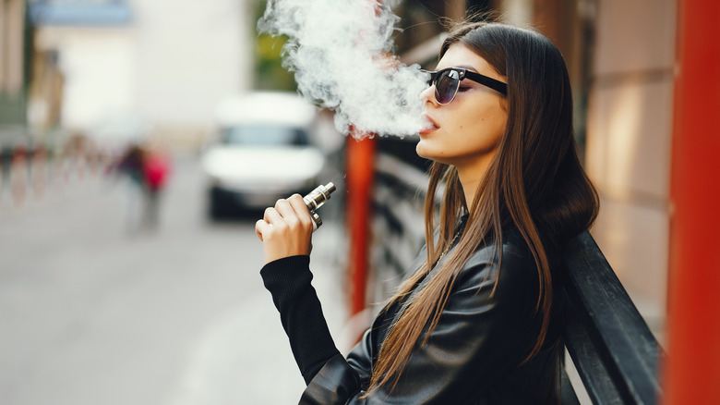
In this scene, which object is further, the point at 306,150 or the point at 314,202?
the point at 306,150

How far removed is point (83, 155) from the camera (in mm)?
24656

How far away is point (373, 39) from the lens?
221cm

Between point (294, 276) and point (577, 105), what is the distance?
6.17 metres

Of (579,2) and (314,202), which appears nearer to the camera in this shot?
(314,202)

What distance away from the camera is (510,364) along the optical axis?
134 centimetres

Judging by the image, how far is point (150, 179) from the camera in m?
12.6

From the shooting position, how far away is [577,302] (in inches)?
51.3

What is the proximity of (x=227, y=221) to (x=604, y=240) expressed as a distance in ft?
26.6

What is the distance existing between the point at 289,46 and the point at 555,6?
367 cm

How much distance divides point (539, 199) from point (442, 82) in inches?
12.4

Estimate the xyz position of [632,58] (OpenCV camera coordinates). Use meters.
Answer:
(2.56, -1.35, 7.04)

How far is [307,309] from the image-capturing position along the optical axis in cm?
153

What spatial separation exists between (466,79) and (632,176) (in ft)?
19.6

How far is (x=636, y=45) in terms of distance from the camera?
6.97m

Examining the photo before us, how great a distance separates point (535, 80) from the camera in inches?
56.8

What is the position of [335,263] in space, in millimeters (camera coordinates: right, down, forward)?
(-305, 766, 9344)

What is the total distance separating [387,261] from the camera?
552 centimetres

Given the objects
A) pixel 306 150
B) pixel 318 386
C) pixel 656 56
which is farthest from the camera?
pixel 306 150

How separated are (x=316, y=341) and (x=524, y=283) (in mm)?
458

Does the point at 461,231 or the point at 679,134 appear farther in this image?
the point at 461,231

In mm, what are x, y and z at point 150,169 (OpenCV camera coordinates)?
(-3523, -550, 12555)

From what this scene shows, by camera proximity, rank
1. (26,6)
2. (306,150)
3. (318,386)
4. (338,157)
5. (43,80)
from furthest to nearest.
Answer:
(43,80) → (26,6) → (306,150) → (338,157) → (318,386)
